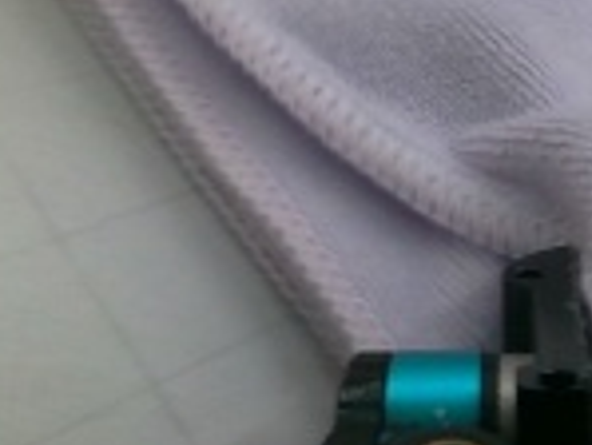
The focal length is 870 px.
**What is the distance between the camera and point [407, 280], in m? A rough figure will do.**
0.10

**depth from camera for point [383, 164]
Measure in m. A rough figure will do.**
0.10

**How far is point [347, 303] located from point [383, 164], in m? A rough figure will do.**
0.02

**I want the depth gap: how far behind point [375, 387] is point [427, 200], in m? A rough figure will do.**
0.02

